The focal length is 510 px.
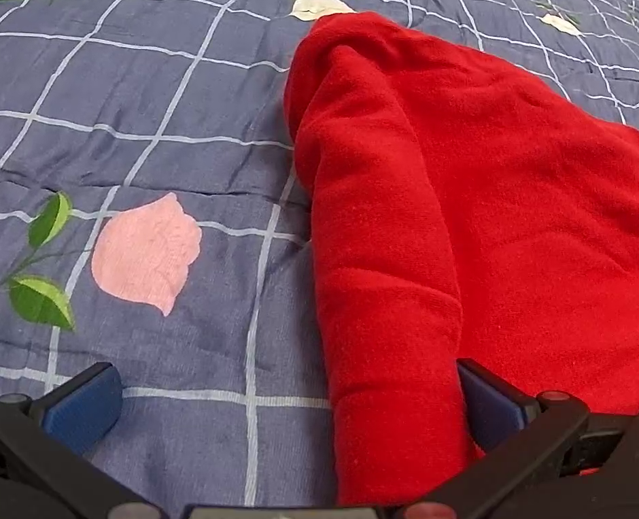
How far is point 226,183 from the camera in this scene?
8.12 inches

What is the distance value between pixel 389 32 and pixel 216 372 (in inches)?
6.00

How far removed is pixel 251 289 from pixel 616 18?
23.48 inches

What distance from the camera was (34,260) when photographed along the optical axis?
16.6cm

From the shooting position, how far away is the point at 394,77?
199mm

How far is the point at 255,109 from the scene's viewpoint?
241 mm

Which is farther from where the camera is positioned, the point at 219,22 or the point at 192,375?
the point at 219,22

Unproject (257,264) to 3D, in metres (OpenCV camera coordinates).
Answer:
(-0.023, 0.002, 0.183)

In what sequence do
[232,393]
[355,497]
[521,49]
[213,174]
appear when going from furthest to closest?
1. [521,49]
2. [213,174]
3. [232,393]
4. [355,497]

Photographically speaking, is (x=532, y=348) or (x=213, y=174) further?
(x=213, y=174)

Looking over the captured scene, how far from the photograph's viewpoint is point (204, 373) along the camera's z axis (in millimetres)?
153

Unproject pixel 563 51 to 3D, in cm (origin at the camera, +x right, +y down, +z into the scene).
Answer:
(22.5, -18.7, 39.5)

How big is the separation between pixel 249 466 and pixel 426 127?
0.14 metres

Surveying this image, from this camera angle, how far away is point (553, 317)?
175mm

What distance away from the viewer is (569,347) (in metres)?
0.17

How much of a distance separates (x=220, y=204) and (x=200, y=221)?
0.01 m

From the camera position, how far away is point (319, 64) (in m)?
0.20

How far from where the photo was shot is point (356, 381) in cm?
13.4

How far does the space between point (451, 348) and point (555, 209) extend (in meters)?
0.09

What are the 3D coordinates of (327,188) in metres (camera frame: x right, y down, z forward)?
(0.003, -0.024, 0.168)

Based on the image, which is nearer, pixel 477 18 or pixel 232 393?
pixel 232 393

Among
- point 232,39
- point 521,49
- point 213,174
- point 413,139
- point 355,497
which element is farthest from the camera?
point 521,49

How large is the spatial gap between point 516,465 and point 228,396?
9.8 cm
